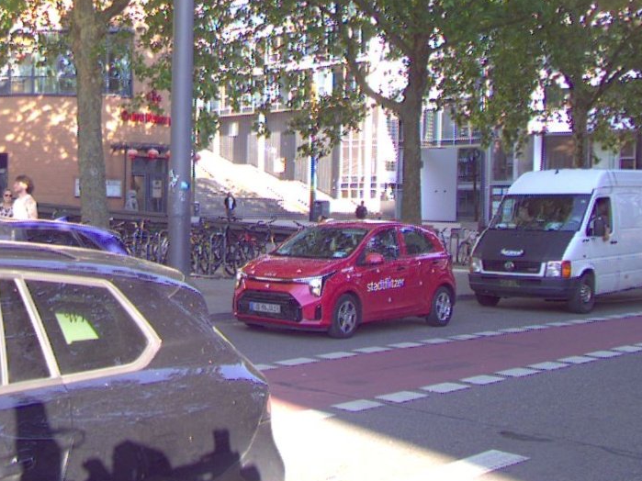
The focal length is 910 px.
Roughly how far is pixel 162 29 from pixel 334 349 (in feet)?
31.6

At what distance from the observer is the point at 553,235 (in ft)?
55.5

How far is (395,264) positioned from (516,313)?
3.56 metres

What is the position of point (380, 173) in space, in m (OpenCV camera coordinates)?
(4.30, -5.08, 74.44)

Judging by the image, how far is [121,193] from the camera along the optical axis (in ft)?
145

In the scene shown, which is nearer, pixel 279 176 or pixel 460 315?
pixel 460 315

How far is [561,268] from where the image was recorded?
16.7 m

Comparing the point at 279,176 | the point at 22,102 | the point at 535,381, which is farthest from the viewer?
the point at 279,176

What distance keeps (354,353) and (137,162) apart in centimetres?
3997

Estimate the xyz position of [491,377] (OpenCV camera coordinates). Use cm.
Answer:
(154, 124, 933)

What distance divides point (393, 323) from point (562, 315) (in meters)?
3.46

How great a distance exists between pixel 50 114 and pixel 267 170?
3831 cm

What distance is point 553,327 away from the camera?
13775 millimetres

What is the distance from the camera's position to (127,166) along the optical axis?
44.3 metres

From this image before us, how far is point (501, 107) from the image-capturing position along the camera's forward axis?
41101mm

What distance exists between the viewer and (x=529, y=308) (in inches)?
654

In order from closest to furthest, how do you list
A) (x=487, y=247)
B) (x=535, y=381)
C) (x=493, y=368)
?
(x=535, y=381)
(x=493, y=368)
(x=487, y=247)

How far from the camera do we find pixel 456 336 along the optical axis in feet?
40.5

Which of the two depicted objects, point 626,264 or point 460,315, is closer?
point 460,315

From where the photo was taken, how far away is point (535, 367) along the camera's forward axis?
10.1 meters

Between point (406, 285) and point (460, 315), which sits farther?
point (460, 315)

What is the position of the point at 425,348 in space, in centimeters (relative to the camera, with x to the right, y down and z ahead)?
(112, 117, 1102)

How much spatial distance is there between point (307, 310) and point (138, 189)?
33.7m
